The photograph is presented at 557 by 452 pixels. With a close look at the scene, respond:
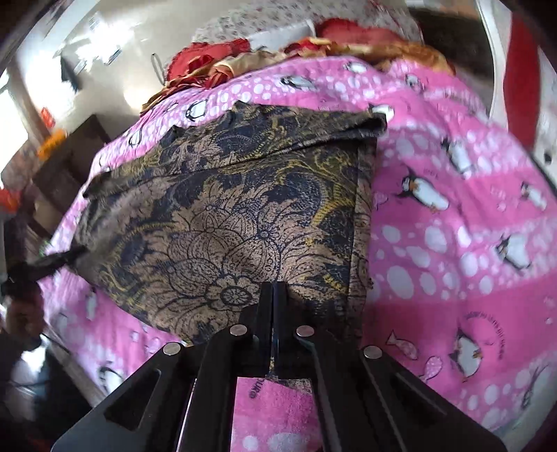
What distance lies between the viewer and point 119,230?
18.8cm

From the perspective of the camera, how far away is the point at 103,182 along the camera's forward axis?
0.277 m

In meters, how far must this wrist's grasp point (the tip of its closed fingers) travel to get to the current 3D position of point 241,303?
0.025

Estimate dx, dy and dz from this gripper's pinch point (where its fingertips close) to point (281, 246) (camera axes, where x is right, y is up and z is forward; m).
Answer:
(0.000, 0.029, 0.000)

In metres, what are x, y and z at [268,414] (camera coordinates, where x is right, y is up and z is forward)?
(-0.006, -0.093, 0.081)

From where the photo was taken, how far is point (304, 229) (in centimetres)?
12.8

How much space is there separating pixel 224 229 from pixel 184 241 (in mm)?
35

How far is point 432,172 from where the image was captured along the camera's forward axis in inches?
6.38

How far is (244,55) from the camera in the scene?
36.5 centimetres

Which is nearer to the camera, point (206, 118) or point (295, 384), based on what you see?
point (295, 384)

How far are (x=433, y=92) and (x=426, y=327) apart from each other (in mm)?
469

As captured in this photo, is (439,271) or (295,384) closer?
(295,384)

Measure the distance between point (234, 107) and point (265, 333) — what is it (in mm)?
297

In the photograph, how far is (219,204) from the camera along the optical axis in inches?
6.53

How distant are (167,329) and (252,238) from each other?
90 millimetres

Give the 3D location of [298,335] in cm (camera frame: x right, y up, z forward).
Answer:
(0.7, -3.8, 7.4)

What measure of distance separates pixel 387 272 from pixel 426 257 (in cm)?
3.5

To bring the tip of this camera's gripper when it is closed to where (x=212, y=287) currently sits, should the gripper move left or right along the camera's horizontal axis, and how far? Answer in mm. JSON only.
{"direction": "left", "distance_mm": 44}

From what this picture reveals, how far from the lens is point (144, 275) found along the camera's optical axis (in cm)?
14.8

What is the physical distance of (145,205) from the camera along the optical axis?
197 millimetres

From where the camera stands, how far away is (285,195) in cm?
14.8

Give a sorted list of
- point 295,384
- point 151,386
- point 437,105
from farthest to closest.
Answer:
point 437,105
point 295,384
point 151,386

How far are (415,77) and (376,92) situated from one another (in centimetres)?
23.7

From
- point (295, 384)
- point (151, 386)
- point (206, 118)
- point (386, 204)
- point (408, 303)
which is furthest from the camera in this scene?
point (206, 118)

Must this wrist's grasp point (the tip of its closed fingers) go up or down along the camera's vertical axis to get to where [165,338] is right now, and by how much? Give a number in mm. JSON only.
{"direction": "down", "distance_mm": 42}

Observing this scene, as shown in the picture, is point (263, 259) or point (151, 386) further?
point (263, 259)

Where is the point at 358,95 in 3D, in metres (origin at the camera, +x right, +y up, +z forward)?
(0.115, 0.200, 0.248)
